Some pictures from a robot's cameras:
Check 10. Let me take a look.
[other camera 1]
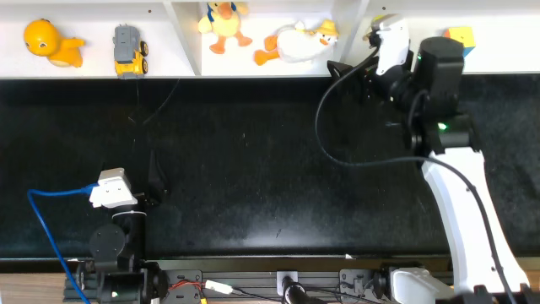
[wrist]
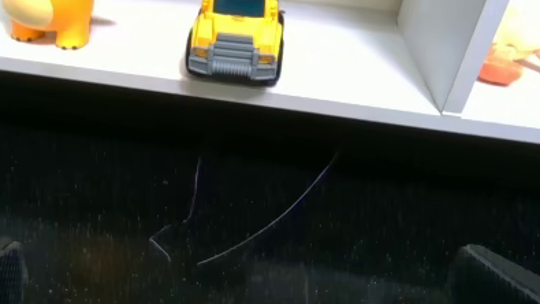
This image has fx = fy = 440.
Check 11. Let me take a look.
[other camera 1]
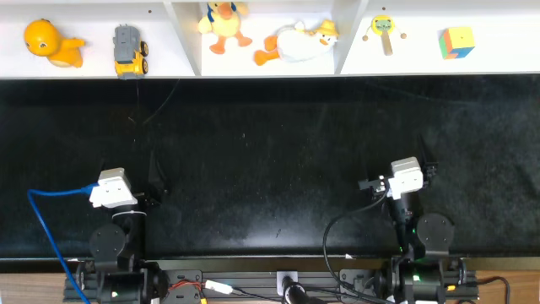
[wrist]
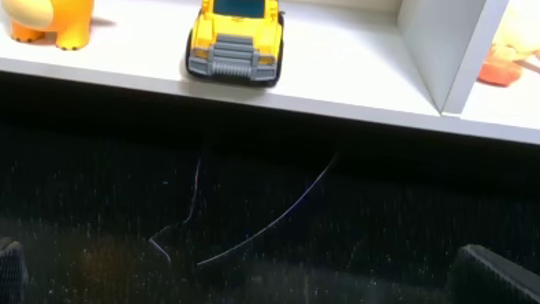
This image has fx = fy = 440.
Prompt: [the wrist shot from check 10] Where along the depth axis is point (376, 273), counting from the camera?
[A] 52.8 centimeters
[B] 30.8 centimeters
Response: [B] 30.8 centimeters

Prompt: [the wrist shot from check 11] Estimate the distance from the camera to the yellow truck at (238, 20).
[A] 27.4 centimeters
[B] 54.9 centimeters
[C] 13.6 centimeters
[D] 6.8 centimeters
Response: [A] 27.4 centimeters

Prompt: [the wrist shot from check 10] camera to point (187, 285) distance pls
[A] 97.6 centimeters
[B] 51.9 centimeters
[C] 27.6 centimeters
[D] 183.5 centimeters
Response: [C] 27.6 centimeters

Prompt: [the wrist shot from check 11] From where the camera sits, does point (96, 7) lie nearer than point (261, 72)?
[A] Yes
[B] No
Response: [B] No

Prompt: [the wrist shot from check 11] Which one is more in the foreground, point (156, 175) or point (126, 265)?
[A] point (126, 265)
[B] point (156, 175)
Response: [A] point (126, 265)

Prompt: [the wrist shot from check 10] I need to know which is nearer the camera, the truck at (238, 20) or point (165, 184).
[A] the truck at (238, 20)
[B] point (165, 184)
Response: [A] the truck at (238, 20)

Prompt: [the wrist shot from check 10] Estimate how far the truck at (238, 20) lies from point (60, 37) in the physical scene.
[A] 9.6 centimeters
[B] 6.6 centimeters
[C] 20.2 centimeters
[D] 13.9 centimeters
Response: [D] 13.9 centimeters

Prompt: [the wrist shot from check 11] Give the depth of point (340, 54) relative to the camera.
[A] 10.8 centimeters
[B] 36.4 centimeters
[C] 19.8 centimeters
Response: [B] 36.4 centimeters

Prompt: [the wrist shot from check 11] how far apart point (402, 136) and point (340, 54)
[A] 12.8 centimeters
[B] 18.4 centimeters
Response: [A] 12.8 centimeters

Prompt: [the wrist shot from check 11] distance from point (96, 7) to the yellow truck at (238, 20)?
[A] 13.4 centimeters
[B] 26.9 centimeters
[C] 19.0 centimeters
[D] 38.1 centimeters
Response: [C] 19.0 centimeters

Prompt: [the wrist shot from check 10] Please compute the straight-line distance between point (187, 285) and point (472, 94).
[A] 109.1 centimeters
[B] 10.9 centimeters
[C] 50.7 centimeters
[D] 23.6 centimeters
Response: [D] 23.6 centimeters

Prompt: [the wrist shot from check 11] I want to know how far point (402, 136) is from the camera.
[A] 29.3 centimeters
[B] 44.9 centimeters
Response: [B] 44.9 centimeters

